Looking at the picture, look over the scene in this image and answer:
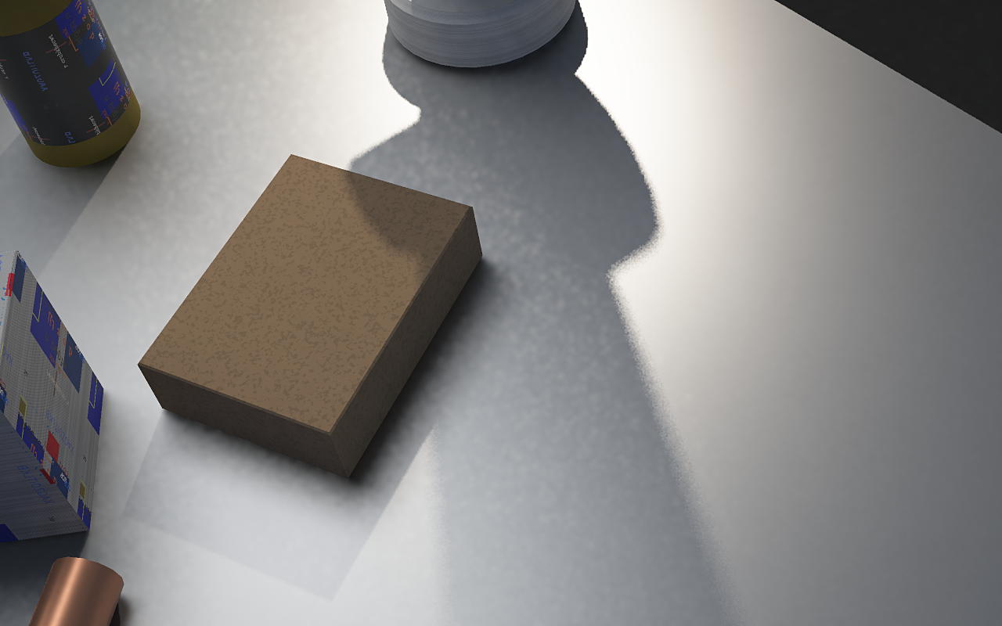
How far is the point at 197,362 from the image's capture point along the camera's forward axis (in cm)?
55.2

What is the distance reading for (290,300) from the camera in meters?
0.56

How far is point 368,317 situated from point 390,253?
0.03 m

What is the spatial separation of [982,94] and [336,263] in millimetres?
1466

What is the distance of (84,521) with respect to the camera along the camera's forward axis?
546 millimetres

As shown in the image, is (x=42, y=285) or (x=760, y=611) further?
(x=42, y=285)

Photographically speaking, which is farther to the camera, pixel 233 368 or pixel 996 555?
pixel 233 368

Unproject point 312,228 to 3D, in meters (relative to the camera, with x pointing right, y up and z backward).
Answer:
(-0.078, 0.035, -0.587)

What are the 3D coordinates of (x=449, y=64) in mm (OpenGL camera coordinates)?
(-25, 120, -678)

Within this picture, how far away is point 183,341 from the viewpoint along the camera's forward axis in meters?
0.56

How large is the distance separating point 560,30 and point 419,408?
0.722 feet

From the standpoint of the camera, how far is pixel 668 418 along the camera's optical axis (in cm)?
55.0

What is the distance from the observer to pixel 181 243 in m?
0.64

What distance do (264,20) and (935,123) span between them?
33.5 centimetres

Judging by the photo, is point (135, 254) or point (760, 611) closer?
point (760, 611)

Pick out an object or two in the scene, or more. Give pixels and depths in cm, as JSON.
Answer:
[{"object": "box", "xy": [315, 313], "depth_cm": 56.0}]

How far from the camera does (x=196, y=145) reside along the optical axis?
0.67 meters

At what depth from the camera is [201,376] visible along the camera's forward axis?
54.8cm
